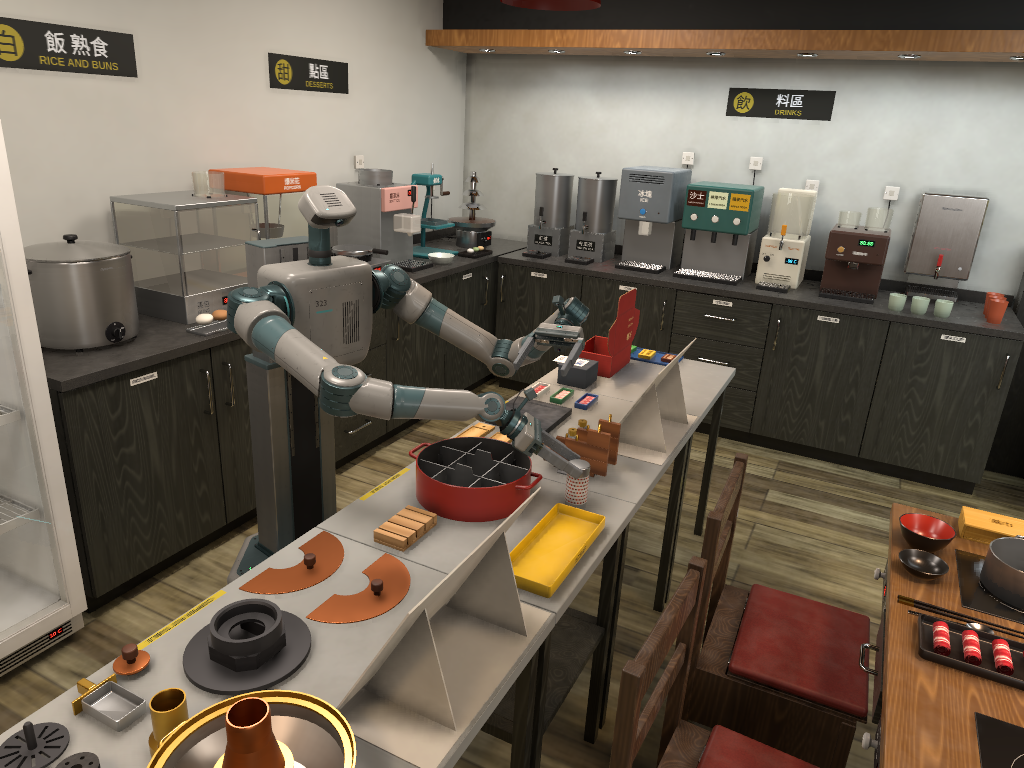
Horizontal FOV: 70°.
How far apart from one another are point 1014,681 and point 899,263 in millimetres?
3180

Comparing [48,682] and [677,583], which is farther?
[677,583]

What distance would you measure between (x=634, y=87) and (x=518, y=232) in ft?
3.868

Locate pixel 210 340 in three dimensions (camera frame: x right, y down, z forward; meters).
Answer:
(-1.074, -0.155, 2.603)

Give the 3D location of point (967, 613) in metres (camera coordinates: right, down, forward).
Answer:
(0.934, 0.471, 1.499)

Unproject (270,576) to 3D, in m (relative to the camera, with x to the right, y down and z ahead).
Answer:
(-0.486, 0.388, 1.472)

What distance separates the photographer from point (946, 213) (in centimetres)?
371.0

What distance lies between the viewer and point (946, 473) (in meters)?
3.612

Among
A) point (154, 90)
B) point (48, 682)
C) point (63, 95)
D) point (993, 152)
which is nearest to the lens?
point (48, 682)

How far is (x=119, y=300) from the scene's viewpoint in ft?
7.978

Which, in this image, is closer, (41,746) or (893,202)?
(41,746)

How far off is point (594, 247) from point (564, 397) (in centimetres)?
211.4

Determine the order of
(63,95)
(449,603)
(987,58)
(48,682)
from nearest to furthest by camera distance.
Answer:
(449,603) < (48,682) < (63,95) < (987,58)

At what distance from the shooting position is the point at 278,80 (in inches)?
133.98

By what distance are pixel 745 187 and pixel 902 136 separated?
819 mm

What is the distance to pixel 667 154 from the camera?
4374mm

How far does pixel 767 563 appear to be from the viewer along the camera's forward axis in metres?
2.980

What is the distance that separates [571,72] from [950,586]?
378.8 centimetres

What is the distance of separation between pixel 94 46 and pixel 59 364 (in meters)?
1.203

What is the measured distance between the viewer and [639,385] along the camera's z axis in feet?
8.745

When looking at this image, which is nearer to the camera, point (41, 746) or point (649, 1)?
point (41, 746)

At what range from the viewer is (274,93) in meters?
3.407

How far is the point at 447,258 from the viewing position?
13.166 feet
